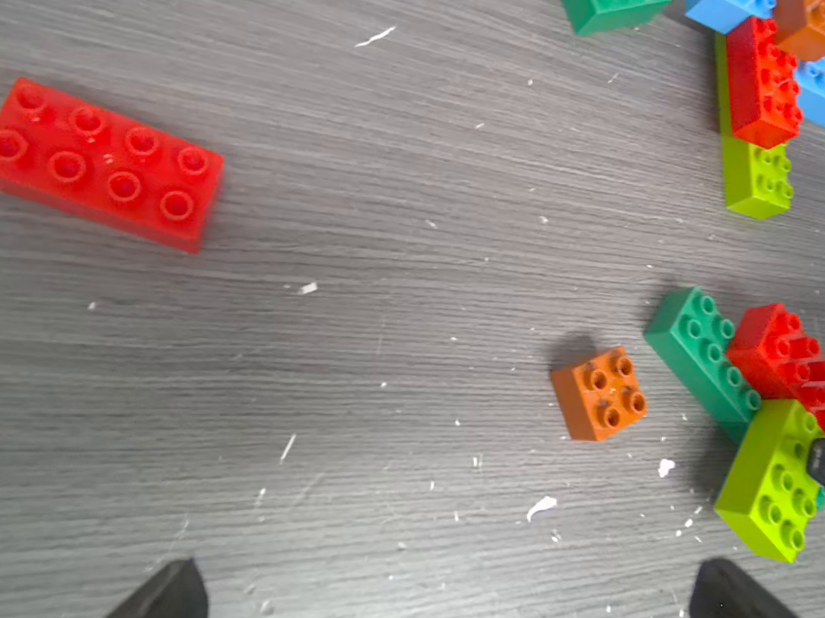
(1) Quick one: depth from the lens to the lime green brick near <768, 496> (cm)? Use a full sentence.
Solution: The depth of the lime green brick near <768, 496> is 23 centimetres.
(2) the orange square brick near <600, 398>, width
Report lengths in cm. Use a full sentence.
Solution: The real width of the orange square brick near <600, 398> is roughly 4 centimetres.
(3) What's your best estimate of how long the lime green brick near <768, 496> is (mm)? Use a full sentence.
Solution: A ruler laid along the lime green brick near <768, 496> would read about 69 millimetres.
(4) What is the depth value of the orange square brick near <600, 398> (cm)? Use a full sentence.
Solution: The distance from the camera to the orange square brick near <600, 398> is 23 centimetres.
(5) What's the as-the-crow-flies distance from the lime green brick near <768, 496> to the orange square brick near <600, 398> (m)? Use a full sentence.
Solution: The distance from the lime green brick near <768, 496> to the orange square brick near <600, 398> is 0.09 metres.
